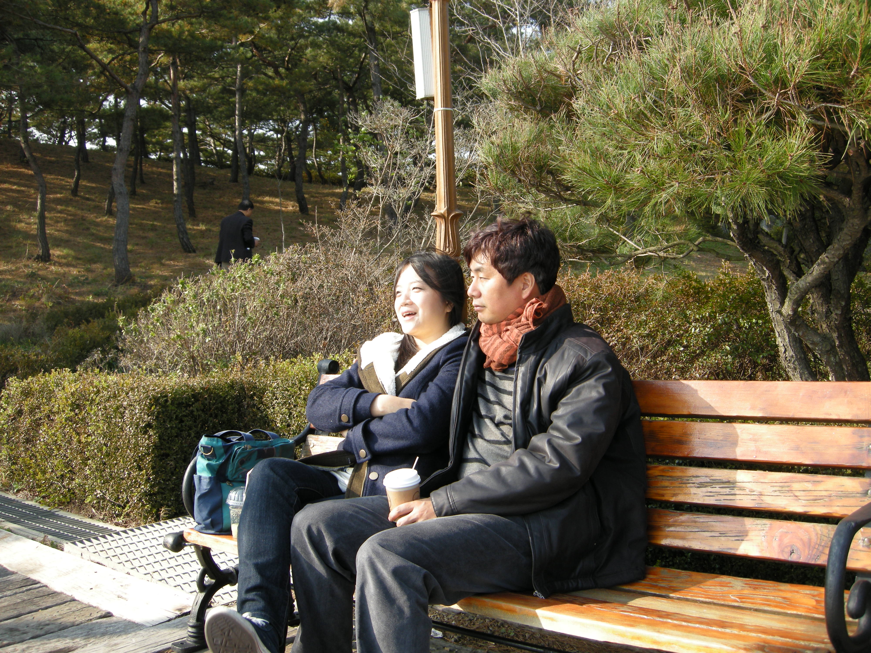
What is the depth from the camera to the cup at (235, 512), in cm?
265.0
